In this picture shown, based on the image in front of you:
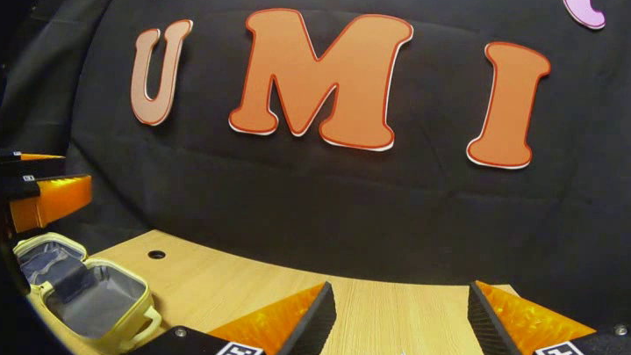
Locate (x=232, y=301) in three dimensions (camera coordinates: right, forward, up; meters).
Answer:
(-0.198, 0.538, -0.295)

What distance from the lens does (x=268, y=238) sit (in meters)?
0.672

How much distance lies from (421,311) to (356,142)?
1.403 feet

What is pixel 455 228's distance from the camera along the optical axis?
545 millimetres

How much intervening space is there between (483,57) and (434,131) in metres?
0.202

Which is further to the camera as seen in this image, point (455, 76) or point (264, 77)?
point (264, 77)

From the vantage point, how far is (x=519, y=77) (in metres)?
0.422

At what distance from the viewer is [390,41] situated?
468 millimetres

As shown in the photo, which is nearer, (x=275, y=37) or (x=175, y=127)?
(x=275, y=37)

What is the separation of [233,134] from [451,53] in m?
0.488

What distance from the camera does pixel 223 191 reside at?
65.6 centimetres

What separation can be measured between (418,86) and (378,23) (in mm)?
168

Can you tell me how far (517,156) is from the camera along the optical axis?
1.519ft

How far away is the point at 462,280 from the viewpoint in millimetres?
588

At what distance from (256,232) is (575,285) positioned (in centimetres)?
89.1

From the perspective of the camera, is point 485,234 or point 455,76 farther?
point 485,234

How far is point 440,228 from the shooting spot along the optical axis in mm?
554

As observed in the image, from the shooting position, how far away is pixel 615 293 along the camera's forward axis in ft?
1.434

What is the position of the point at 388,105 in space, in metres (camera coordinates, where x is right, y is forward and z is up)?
(0.132, 0.499, 0.154)

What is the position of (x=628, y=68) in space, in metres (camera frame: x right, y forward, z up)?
(0.748, 0.311, 0.315)

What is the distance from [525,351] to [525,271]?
2.222ft
